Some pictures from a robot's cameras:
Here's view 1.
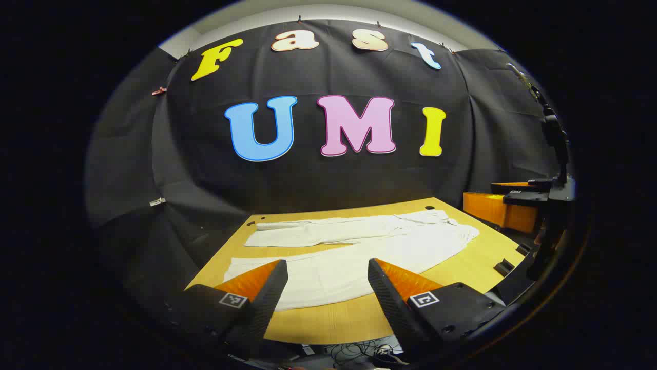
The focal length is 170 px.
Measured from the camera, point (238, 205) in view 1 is 77.6 cm away.
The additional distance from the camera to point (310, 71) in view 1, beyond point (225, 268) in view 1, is 11.2 cm.
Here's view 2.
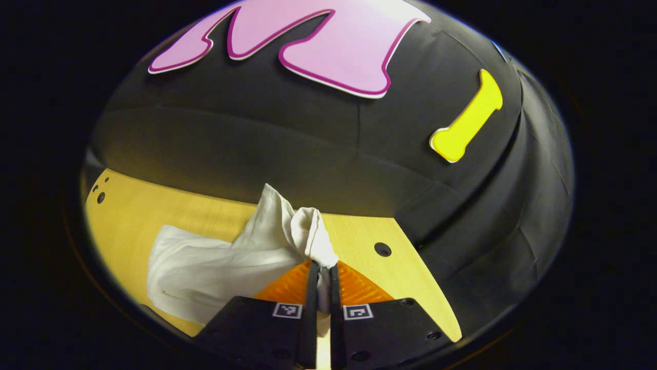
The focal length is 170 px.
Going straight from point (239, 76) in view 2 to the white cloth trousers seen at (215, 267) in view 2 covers 29.1 cm.
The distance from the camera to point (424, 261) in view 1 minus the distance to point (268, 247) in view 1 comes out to -15.7 cm.
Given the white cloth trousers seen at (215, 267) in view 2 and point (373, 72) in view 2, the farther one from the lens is the white cloth trousers seen at (215, 267) in view 2.
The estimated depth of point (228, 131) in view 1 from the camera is 58.7 cm.
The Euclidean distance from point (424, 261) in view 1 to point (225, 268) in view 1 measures 63.2 cm.
